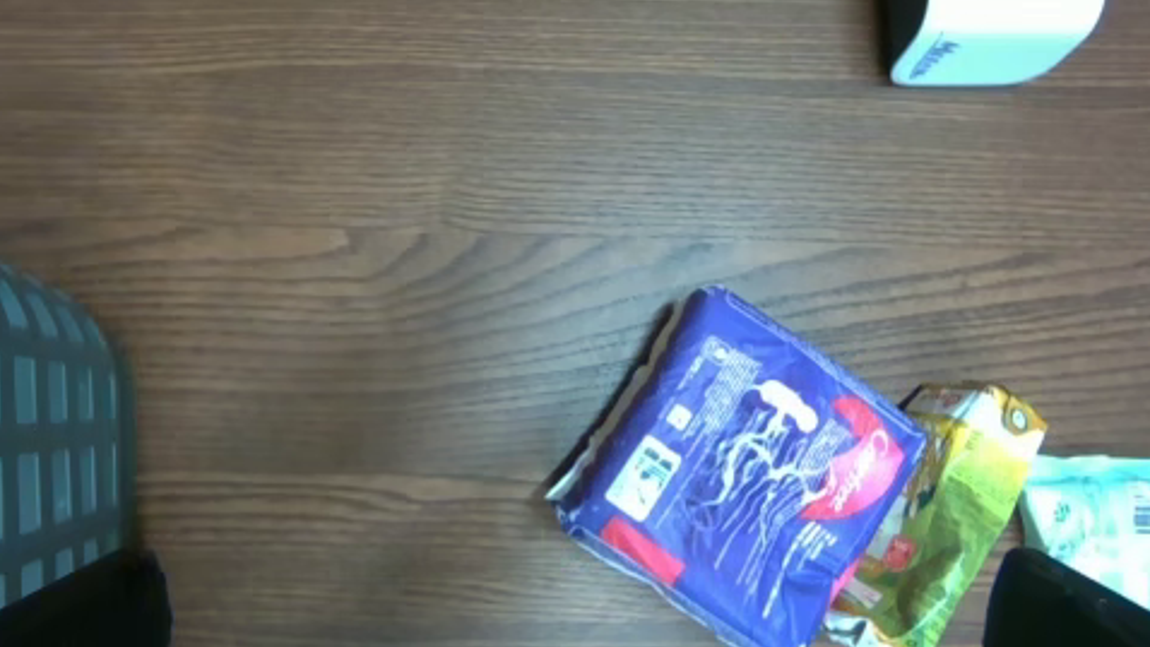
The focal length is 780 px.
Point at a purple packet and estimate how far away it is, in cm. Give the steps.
Pixel: (722, 494)
Opposite edges: (664, 592), (823, 357)
Apparent size = √((823 − 664)² + (592 − 357)²) = 284 px
True size ≈ 12.6 cm
Depth = focal length × true size ÷ apparent size = 780 × 12.6 ÷ 284 = 34.6 cm
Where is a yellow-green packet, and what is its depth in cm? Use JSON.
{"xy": [893, 604], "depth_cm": 35.0}
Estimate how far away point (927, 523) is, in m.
0.356
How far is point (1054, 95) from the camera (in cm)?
43.6
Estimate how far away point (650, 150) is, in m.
0.417
